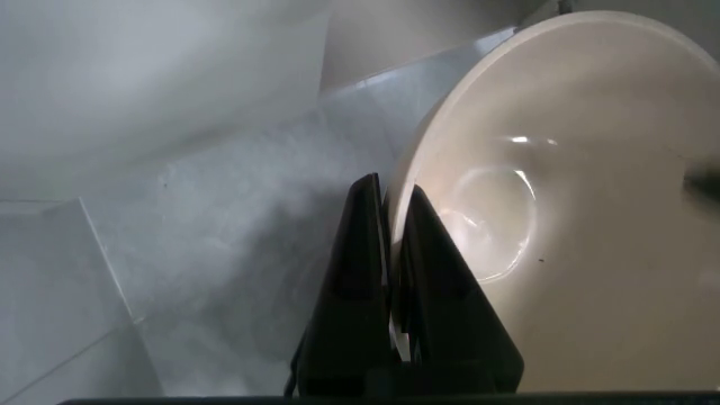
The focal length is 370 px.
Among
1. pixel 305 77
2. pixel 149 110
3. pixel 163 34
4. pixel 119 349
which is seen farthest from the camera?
pixel 119 349

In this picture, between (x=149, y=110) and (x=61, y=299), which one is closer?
(x=149, y=110)

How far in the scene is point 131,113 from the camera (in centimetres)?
31.8

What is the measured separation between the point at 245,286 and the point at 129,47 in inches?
19.91

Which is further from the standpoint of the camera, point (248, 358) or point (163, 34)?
point (248, 358)

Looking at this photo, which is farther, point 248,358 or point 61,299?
point 248,358

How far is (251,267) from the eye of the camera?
2.177ft

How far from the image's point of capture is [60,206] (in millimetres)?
556

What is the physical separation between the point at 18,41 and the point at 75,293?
18.49 inches

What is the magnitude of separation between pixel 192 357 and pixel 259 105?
0.481 metres

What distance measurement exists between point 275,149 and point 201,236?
0.203 m

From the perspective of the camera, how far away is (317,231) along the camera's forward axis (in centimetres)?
68.3

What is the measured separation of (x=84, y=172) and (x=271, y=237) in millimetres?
311

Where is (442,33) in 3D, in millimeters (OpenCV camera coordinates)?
(133, -278, 581)

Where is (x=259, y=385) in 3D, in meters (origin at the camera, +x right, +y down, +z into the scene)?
(-0.187, 0.333, 0.678)

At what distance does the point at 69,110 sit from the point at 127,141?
0.114 m

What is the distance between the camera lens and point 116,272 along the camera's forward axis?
62.2 centimetres

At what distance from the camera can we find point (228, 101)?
39.1cm

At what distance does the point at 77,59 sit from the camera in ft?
0.701

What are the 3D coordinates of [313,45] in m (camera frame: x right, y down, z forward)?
(-0.044, -0.155, 0.349)

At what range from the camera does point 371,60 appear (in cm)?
56.2

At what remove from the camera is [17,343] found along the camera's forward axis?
405mm

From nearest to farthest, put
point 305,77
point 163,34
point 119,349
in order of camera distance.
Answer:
1. point 163,34
2. point 305,77
3. point 119,349
